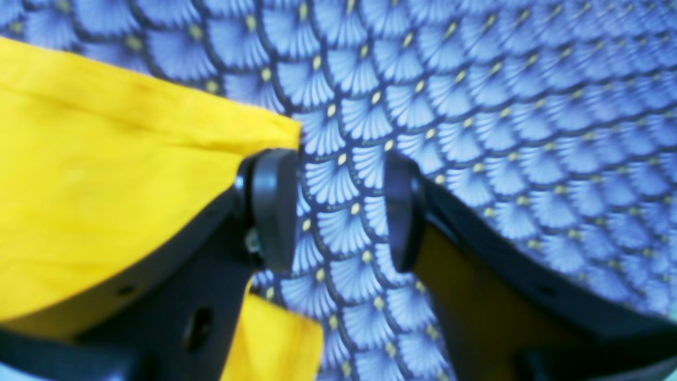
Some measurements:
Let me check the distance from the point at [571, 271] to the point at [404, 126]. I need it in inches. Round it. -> around 6 in
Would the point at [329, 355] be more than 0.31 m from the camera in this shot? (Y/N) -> N
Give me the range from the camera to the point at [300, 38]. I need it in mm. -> around 155 mm
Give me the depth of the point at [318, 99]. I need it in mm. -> around 157 mm
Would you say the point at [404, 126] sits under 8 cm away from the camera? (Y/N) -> N
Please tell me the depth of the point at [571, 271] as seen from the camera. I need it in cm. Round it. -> around 20 cm
